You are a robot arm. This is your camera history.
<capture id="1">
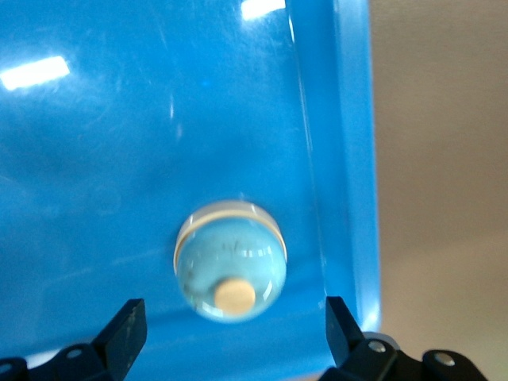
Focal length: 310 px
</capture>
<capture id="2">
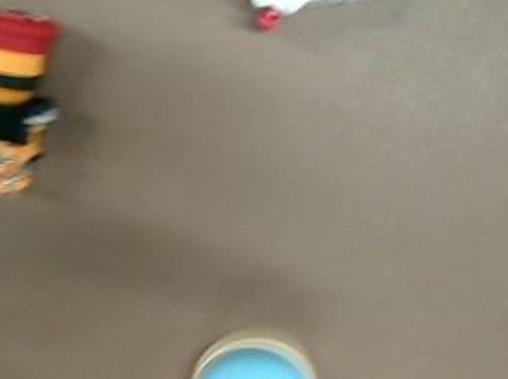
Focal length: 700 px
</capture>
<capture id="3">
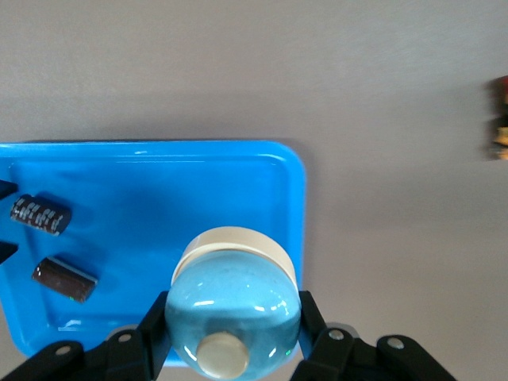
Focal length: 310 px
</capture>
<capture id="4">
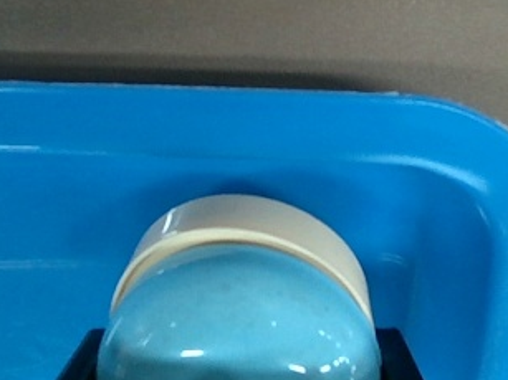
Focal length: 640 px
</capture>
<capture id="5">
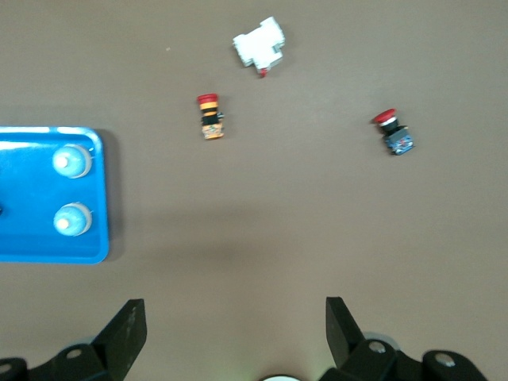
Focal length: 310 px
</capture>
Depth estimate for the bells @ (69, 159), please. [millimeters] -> Approximately 555 mm.
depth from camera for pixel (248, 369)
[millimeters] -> Approximately 641 mm.
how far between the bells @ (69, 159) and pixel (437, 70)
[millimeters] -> Approximately 677 mm.
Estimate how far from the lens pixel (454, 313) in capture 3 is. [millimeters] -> Approximately 363 mm.
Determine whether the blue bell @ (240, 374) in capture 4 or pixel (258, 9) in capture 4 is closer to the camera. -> The blue bell @ (240, 374) in capture 4.
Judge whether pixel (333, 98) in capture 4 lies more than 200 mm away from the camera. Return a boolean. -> False
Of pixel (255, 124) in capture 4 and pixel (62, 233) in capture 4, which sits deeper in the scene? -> Pixel (62, 233) in capture 4.
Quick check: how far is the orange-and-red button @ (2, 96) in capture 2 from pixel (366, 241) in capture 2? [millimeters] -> Approximately 177 mm.
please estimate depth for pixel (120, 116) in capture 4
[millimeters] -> Approximately 125 mm.
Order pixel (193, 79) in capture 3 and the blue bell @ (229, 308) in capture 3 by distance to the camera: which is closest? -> The blue bell @ (229, 308) in capture 3.
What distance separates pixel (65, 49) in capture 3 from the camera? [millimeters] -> Approximately 288 mm.
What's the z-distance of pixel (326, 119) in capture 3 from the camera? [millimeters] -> Approximately 300 mm.
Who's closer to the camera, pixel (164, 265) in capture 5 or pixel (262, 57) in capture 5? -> Pixel (262, 57) in capture 5.
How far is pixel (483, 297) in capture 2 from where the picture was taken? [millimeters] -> Approximately 344 mm.
